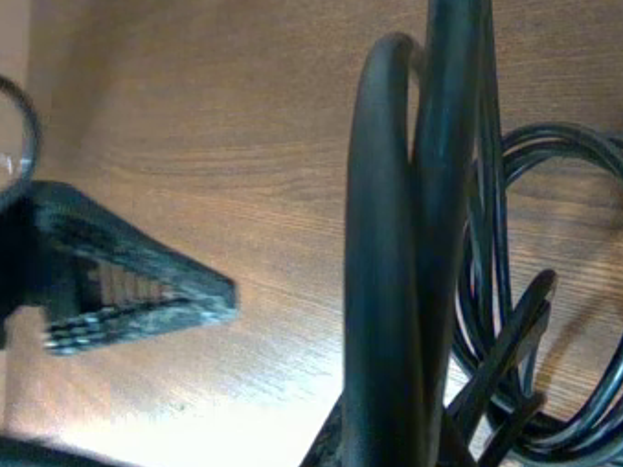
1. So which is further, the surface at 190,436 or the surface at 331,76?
surface at 190,436
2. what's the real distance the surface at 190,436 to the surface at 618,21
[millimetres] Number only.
437
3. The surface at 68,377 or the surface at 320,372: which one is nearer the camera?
surface at 320,372
